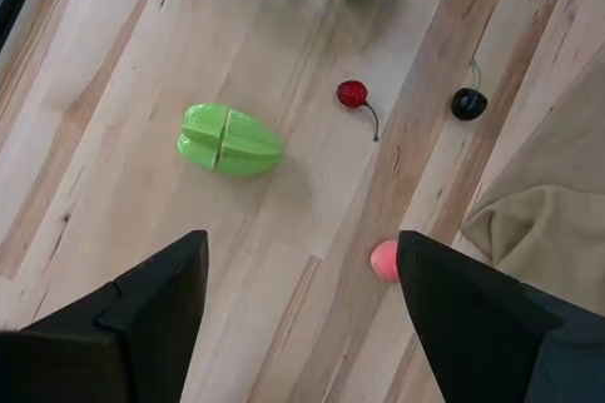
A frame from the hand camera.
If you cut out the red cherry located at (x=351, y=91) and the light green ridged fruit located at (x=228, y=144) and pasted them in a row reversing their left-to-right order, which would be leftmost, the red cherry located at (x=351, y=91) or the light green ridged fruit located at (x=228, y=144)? the red cherry
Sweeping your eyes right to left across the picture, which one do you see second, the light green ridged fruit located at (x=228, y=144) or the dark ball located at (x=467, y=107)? the light green ridged fruit
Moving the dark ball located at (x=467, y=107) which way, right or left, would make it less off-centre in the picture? left
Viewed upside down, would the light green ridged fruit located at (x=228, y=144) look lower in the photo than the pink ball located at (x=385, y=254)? yes
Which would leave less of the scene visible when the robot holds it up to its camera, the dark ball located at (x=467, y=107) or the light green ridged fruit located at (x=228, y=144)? the light green ridged fruit
